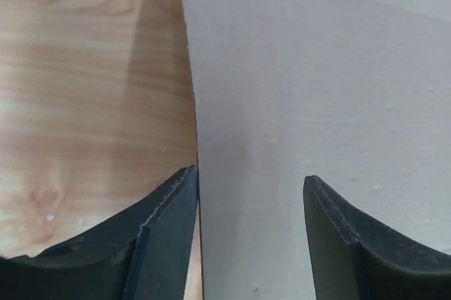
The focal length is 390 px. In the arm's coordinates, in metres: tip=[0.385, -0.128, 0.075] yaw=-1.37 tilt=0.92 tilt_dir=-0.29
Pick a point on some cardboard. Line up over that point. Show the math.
Cardboard: at (418, 113)
Spot straight below the gripper: (218, 166)
Gap right in the image ≈ 0.154 m
Gap up in the image ≈ 0.021 m
Image right, in the arm's axes = (cos(yaw), sin(yaw)) = (cos(-1.37), sin(-1.37)) = (0.199, -0.980)
Image up, in the arm's axes = (-sin(yaw), cos(yaw)) = (0.980, 0.199)
Move = gap right × image right + gap up × image up = 0.154 × (0.199, -0.980) + 0.021 × (0.980, 0.199) = (0.051, -0.147) m
Goal = tip + move = (0.385, -0.128) + (0.051, -0.147) = (0.436, -0.275) m
Distance to move = √(0.051² + (-0.147)²) = 0.156 m
Lined up already (within 0.02 m)? 0.156 ≥ 0.02, so no
